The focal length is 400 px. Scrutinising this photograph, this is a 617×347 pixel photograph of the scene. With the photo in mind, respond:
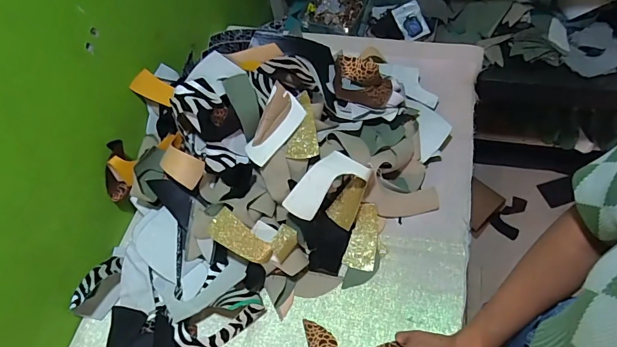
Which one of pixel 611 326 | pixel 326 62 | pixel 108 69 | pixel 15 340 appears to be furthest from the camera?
pixel 326 62

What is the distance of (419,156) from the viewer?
71.3 centimetres

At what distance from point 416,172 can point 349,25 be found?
0.570 meters

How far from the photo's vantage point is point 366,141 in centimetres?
67.9

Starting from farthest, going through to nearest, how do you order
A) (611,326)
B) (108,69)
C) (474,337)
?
(108,69)
(474,337)
(611,326)

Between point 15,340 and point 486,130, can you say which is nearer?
point 15,340

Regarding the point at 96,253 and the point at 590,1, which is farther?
the point at 590,1

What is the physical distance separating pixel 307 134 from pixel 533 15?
2.676ft

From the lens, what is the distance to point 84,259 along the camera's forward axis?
66.0cm

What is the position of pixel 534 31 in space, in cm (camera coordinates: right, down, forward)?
(59.7, -37.5, 102.2)

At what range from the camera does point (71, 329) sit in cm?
64.2

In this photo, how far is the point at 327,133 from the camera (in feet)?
2.179

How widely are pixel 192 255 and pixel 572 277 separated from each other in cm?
56.4

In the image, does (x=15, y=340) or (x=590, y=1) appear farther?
(x=590, y=1)

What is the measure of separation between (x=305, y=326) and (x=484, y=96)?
2.435 feet

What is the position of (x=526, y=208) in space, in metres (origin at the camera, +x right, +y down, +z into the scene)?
(0.825, 0.132, 1.451)

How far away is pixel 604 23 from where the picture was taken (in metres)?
1.010

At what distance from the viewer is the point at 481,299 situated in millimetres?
1298

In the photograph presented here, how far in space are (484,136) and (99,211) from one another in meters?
1.225

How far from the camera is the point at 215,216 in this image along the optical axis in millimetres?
629

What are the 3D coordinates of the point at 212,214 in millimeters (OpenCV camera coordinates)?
(-149, 65, 628)

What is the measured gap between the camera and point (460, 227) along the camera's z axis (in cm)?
67.0

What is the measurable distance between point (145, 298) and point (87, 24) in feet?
1.407
